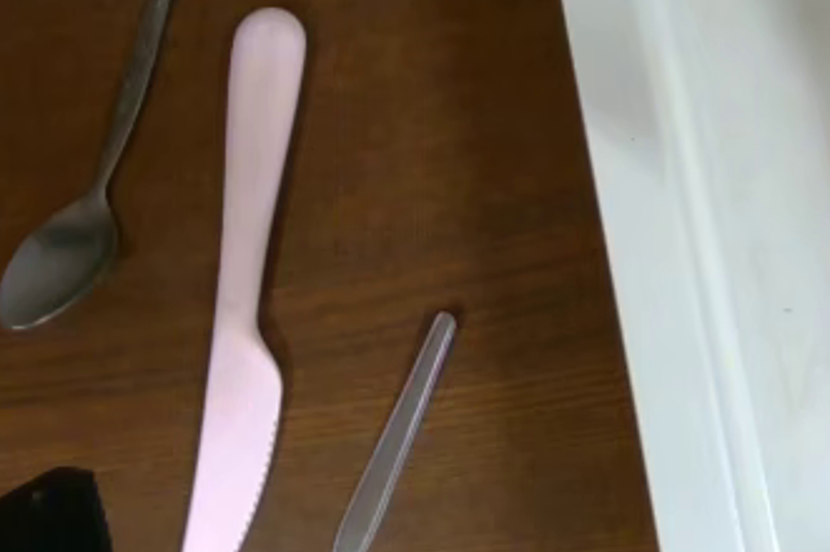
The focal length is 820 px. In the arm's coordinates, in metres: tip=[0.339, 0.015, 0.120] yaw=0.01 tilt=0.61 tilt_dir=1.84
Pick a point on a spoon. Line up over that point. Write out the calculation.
Spoon: at (61, 259)
Spot straight below the gripper: (579, 405)
Offset right in the image ~ -0.161 m
Offset up in the image ~ 0.041 m
Image right, in the arm's axes = (cos(yaw), sin(yaw)) = (cos(0.01), sin(0.01)) = (1.000, 0.010)
Image up, in the arm's axes = (-sin(yaw), cos(yaw)) = (-0.010, 1.000)
Move = offset right * image right + offset up * image up = -0.161 * (1.000, 0.010) + 0.041 * (-0.010, 1.000) = (-0.161, 0.039) m
New position = tip + move = (0.339, 0.015) + (-0.161, 0.039) = (0.178, 0.054) m
Length of the move = sqrt((-0.161)**2 + 0.039**2) = 0.166 m
Lined up before the move (within 0.02 m)? 0.166 >= 0.02, so no
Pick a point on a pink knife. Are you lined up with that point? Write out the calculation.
Pink knife: at (269, 43)
Spot straight below the gripper: (579, 405)
Offset right in the image ~ -0.092 m
Offset up in the image ~ 0.105 m
Image right, in the arm's axes = (cos(yaw), sin(yaw)) = (cos(0.01), sin(0.01)) = (1.000, 0.010)
Image up, in the arm's axes = (-sin(yaw), cos(yaw)) = (-0.010, 1.000)
Move = offset right * image right + offset up * image up = -0.092 * (1.000, 0.010) + 0.105 * (-0.010, 1.000) = (-0.093, 0.104) m
New position = tip + move = (0.339, 0.015) + (-0.093, 0.104) = (0.246, 0.119) m
Length of the move = sqrt((-0.093)**2 + 0.104**2) = 0.140 m
Lined up (within 0.02 m)? 0.140 >= 0.02, so no
